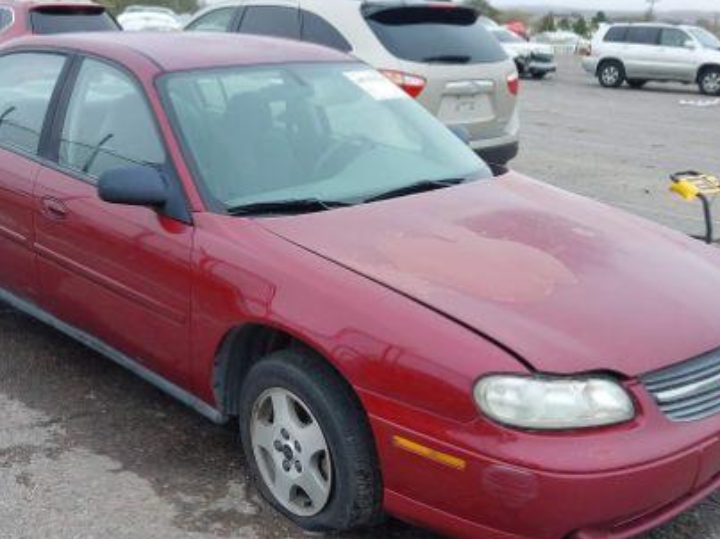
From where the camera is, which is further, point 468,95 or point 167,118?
point 468,95

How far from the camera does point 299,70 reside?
416 centimetres

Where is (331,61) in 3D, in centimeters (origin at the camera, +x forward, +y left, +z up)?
(438, 14, 98)

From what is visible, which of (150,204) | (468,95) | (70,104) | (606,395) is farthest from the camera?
(468,95)

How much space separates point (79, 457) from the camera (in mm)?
3603

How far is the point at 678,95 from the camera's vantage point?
22364 mm

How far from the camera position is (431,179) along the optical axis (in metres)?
3.91

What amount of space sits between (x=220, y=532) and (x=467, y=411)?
1099mm

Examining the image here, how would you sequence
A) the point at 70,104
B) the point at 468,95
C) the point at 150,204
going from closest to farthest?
1. the point at 150,204
2. the point at 70,104
3. the point at 468,95

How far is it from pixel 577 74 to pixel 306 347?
29.0 m

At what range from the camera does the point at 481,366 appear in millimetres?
2608

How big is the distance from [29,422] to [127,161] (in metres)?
1.25

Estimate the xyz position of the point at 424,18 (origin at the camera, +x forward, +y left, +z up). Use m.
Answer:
(8.10, -0.54, 2.16)

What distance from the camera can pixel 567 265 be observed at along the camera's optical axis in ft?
10.4

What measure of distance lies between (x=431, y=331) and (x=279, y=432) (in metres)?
0.78

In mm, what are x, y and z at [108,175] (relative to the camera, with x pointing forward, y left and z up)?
(3374, 943, 351)

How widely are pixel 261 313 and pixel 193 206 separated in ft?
1.85

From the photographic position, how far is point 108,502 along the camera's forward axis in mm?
3293

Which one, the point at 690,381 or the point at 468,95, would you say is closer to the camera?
the point at 690,381

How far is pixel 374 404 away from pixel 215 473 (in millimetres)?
1057

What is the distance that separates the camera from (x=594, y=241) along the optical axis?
3.43m

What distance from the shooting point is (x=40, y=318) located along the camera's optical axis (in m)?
4.33

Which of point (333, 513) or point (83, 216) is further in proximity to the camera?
point (83, 216)
